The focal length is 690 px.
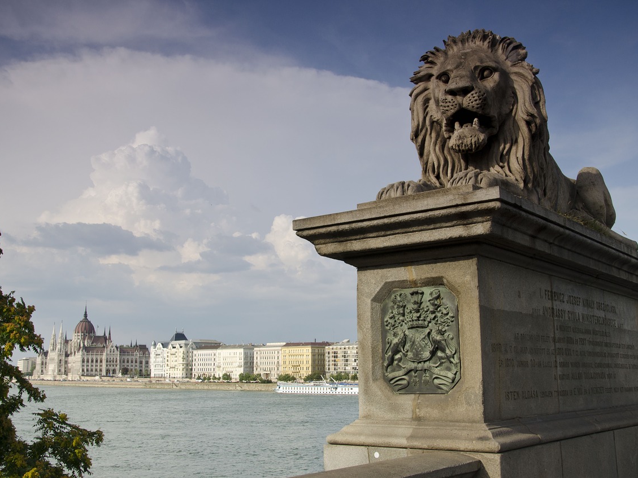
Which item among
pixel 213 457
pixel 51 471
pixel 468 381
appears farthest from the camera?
pixel 213 457

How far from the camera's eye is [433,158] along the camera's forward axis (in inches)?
209

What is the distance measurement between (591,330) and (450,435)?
6.88 ft

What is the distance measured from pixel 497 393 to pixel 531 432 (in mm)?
333

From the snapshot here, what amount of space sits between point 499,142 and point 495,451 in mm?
2427

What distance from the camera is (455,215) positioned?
3.96 metres

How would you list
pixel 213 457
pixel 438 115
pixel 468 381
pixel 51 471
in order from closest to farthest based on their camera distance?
pixel 468 381 < pixel 438 115 < pixel 51 471 < pixel 213 457

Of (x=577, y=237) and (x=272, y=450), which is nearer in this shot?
(x=577, y=237)

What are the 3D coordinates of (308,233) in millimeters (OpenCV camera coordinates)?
(-68, -34, 4621)

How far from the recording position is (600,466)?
4833mm

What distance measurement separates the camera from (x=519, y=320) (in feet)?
14.5

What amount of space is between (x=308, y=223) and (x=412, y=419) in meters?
1.42

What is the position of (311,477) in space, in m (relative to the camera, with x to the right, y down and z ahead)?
(-0.03, 1.02, 2.96)

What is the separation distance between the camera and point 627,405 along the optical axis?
5.90 m

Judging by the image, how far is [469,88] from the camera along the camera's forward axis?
500 cm

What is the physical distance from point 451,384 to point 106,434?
47.2m

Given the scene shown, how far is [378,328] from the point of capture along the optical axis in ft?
14.7

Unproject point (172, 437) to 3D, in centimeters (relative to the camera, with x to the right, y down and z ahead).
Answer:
(-945, 1285, 4480)

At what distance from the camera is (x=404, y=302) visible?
14.4 feet

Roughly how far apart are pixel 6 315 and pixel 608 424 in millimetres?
11596

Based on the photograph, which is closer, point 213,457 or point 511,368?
point 511,368

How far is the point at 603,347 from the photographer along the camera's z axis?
220 inches

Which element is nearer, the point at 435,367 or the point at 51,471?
the point at 435,367
